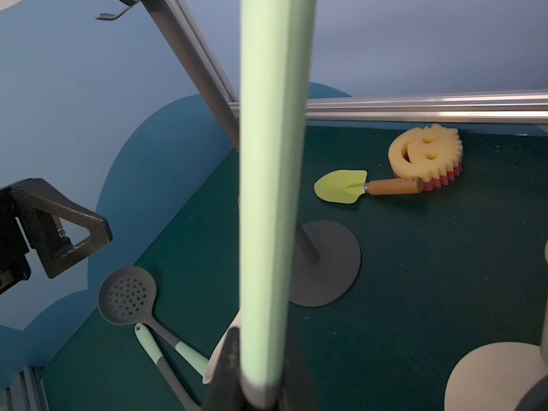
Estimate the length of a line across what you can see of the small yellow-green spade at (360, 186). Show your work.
Physical size ~ 18.5 cm
Opposite edges: (314, 186), (422, 186)
Apparent size = 422 - 314 = 108 px
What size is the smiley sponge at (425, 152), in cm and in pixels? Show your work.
Physical size ~ 9.7 cm
Opposite edges: (417, 127), (437, 187)
Apparent size = sqrt((437 - 417)**2 + (187 - 127)**2) = 63 px
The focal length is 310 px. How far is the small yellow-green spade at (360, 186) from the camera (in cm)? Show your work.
Depth = focal length * physical size / apparent size = 310 * 18.5 / 108 = 53.1 cm
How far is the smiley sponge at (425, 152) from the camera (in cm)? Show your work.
Depth = focal length * physical size / apparent size = 310 * 9.7 / 63 = 47.7 cm
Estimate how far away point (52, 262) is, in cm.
21.1
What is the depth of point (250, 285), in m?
0.059
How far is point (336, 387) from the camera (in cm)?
35.0
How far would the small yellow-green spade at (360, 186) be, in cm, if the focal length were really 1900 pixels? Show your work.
Depth = focal length * physical size / apparent size = 1900 * 18.5 / 108 = 325.5 cm
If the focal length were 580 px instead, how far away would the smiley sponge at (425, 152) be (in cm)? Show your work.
Depth = focal length * physical size / apparent size = 580 * 9.7 / 63 = 89.3 cm
